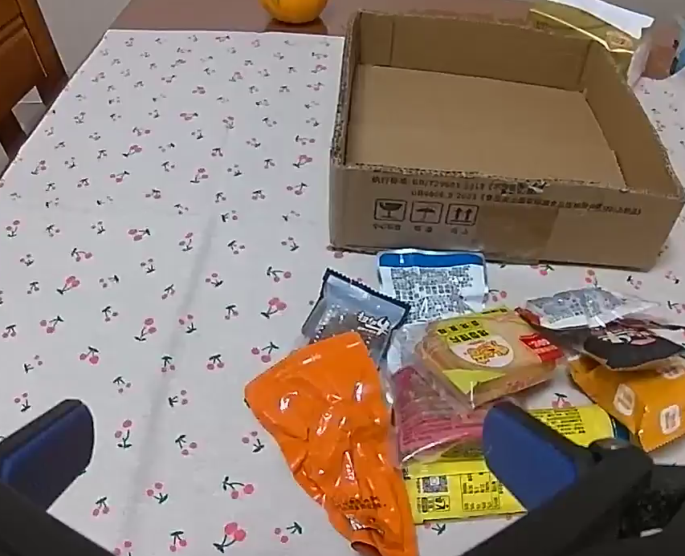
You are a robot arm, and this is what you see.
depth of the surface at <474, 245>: 407 mm.
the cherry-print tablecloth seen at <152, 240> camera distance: 420 mm.
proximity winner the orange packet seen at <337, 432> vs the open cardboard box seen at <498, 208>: The orange packet.
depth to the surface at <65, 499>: 291 mm.
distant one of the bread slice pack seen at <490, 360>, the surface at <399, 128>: The surface at <399, 128>.
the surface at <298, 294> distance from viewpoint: 396 mm.
